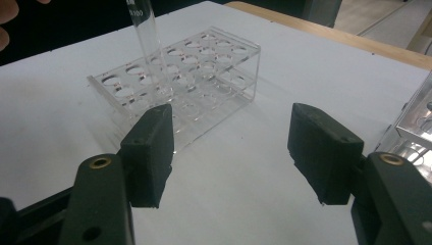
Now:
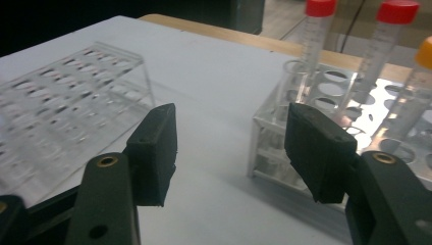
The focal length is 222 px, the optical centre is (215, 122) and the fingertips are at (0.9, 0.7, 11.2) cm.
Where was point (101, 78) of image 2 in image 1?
[221, 63]
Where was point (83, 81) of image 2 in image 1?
[206, 64]
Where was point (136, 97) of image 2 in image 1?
[241, 85]
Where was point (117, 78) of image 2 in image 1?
[236, 65]
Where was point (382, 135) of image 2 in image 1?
out of view
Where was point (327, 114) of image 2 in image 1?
out of view
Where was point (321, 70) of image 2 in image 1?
out of view
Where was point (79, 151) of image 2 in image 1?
[193, 128]
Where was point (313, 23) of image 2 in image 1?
out of view
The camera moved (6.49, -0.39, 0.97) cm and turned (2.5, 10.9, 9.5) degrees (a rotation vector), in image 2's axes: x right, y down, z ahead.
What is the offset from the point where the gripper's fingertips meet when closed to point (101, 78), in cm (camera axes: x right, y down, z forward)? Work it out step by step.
In image 1: (221, 63)
Lens distortion: small
Corrected for the turn = (221, 63) rotated by (-2.5, -10.9, -9.5) degrees = (170, 76)
Disparity in x = 170 - 101 = 69 px
Pixels from centre = 170 - 215 = -45 px
Depth = (focal length × move right - pixels from centre × move ahead) / disparity = (222 × 6.49 - (-45) × 0.97) / 69 = (1440.78 - (-43.65)) / 69 = 1484.43 / 69 = 21.5 cm
Right of the camera = (x - centre x) × depth / focal length = (101 - 215) × 21.5 / 222 = -11.0 cm
Down from the camera = (y - centre y) × depth / focal length = (78 - 122) × 21.5 / 222 = -4.3 cm
From the fingertips = (right, down, depth) - fingertips = (-11.0, -4.3, 21.5) - (0.9, 0.7, 11.2) = (-11.9, -5.0, 10.3) cm
Is that point where the fingertips would close? no
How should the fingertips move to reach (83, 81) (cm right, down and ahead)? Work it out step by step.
In image 1: (206, 64)
Lens distortion: small
Corrected for the turn = (206, 64) rotated by (-2.5, -10.9, -9.5) degrees = (154, 78)
Disparity in x = 154 - 83 = 71 px
Pixels from centre = 154 - 215 = -61 px
Depth = (focal length × move right - pixels from centre × move ahead) / disparity = (222 × 6.49 - (-61) × 0.97) / 71 = (1440.78 - (-59.17)) / 71 = 1499.95 / 71 = 21.1 cm
Right of the camera ≈ -12.7 cm
Down from the camera ≈ -3.9 cm
From the fingertips = (right, down, depth) - fingertips = (-12.7, -3.9, 21.1) - (0.9, 0.7, 11.2) = (-13.6, -4.6, 9.9) cm
Is that point where the fingertips would close? no
